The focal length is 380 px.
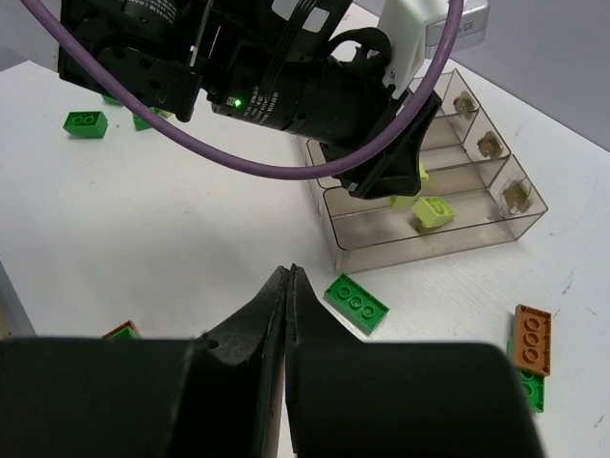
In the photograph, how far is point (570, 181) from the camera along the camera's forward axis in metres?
0.492

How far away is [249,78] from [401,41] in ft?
0.337

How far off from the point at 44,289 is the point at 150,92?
32.4 centimetres

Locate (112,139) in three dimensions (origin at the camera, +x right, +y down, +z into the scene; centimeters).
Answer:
(-27.8, -12.9, 54.2)

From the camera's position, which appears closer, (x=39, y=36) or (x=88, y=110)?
(x=39, y=36)

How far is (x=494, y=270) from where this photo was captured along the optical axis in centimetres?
42.8

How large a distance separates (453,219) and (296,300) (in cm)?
40.4

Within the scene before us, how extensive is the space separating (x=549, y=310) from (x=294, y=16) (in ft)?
1.286

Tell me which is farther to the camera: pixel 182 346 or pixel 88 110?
pixel 88 110

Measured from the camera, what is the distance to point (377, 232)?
0.454 meters

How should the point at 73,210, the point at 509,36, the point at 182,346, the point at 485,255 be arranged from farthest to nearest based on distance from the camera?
the point at 509,36, the point at 73,210, the point at 485,255, the point at 182,346

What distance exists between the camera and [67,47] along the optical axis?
0.598 feet

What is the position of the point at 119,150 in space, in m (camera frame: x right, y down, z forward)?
(-0.261, -0.110, 0.531)

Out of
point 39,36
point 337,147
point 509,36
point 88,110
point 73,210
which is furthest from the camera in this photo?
point 88,110

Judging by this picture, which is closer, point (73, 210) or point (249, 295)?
point (249, 295)

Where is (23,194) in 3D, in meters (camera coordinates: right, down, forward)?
(-0.372, -0.046, 0.494)

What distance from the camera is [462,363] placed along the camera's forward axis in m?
0.033

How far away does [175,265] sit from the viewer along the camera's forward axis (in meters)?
0.436

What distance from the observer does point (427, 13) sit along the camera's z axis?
0.224 metres

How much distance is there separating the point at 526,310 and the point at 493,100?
34.3 centimetres

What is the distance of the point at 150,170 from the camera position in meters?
0.511

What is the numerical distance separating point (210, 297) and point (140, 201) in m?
0.170

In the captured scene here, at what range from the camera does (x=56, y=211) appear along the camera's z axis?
479 millimetres
